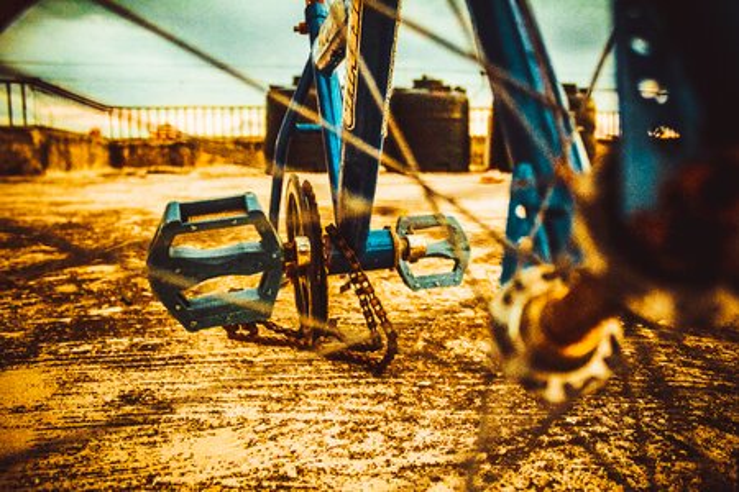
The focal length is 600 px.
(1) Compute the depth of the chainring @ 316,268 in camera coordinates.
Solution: About 0.571 meters
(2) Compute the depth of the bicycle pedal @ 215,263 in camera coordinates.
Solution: About 0.491 meters
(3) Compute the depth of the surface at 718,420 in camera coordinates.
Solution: About 0.479 meters
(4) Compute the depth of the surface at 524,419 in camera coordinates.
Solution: About 0.486 meters
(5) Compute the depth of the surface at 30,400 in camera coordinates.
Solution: About 0.511 meters
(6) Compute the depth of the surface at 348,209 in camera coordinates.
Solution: About 0.558 meters
